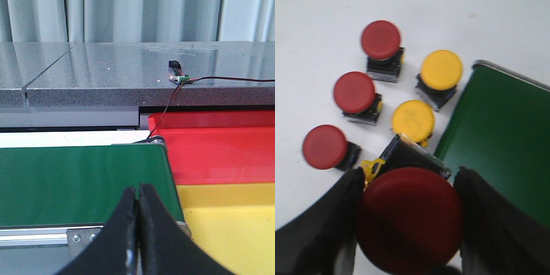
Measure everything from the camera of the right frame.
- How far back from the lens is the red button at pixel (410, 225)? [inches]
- about 4.0 in
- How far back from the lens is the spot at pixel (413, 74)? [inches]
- about 13.5 in
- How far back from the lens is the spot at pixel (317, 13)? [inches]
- about 13.9 in
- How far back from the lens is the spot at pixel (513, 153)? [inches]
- about 10.2 in
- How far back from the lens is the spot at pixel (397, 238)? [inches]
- about 4.0 in
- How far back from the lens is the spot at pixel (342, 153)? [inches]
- about 9.9 in
